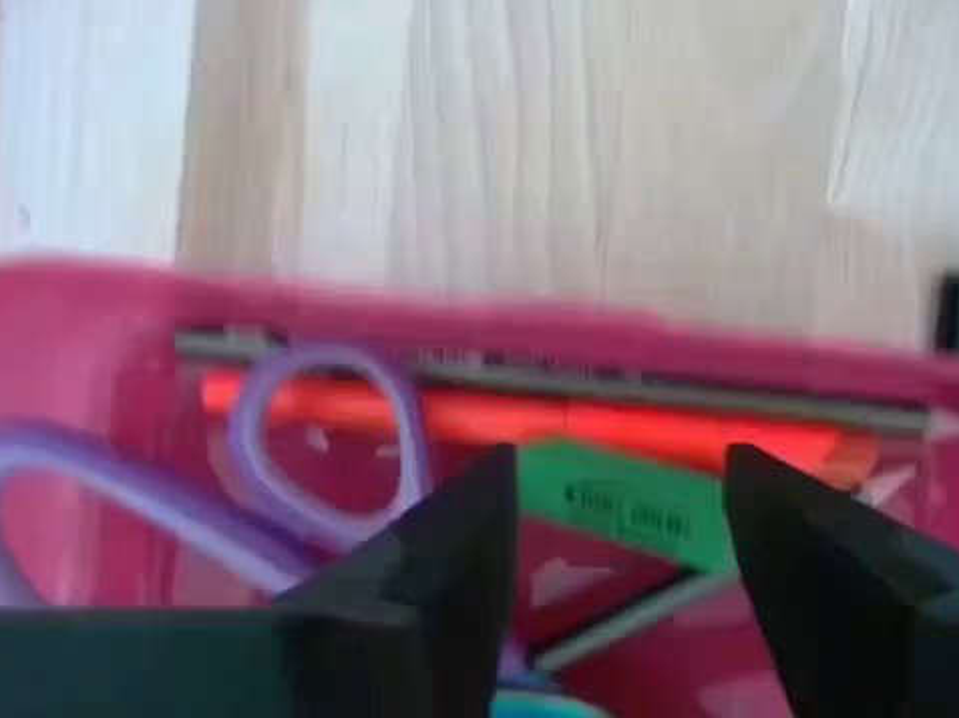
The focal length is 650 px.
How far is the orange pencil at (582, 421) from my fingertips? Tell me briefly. Right now, the orange pencil at (582, 421) is 1.2 in from the gripper tips.
